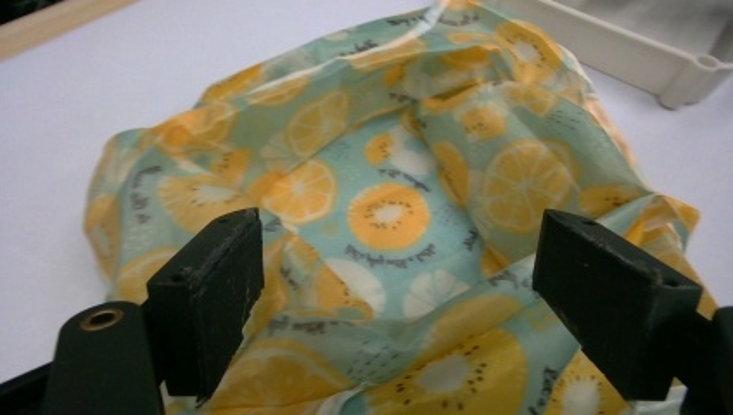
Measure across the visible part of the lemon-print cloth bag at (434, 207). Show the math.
Real size ≈ 31.0 cm
Endpoints: (89, 207), (690, 207)
Size in pixels = 690 - 89 = 601 px
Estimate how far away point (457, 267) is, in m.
0.205
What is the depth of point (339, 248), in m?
0.211
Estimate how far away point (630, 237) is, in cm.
13.9
